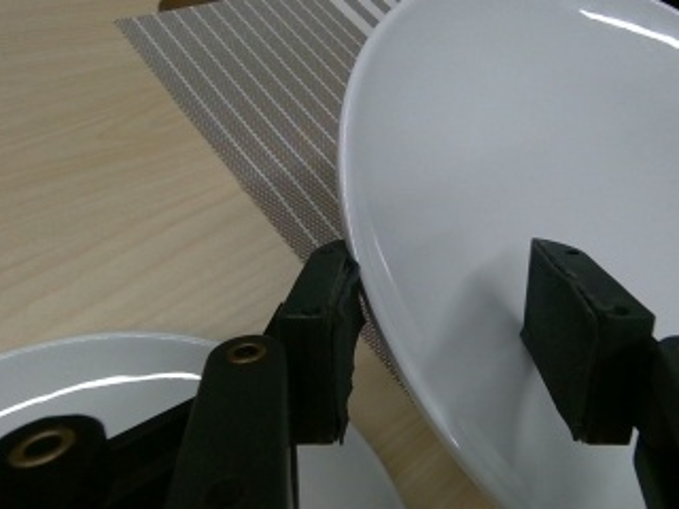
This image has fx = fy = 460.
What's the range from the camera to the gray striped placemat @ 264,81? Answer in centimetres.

It's about 29.1 cm away.

